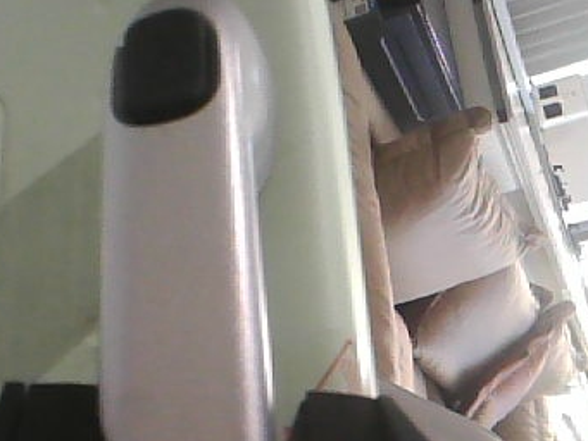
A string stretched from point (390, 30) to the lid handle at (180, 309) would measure 201.2 centimetres.
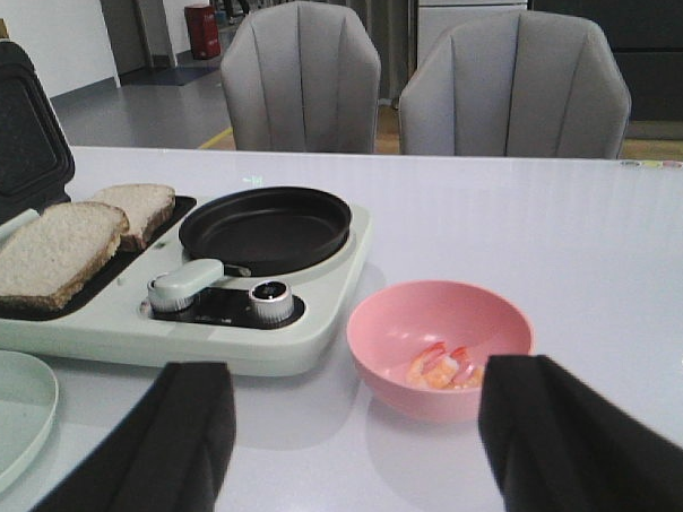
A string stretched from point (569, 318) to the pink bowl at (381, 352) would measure 18.9 centimetres.
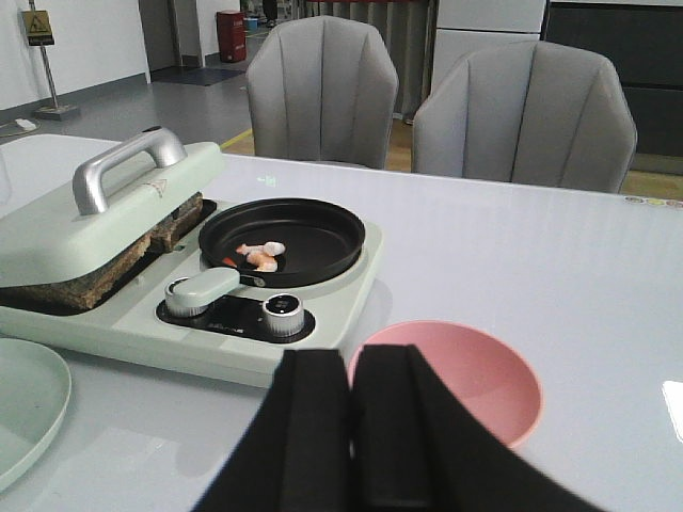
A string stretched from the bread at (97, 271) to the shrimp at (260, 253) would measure 14.2 centimetres.
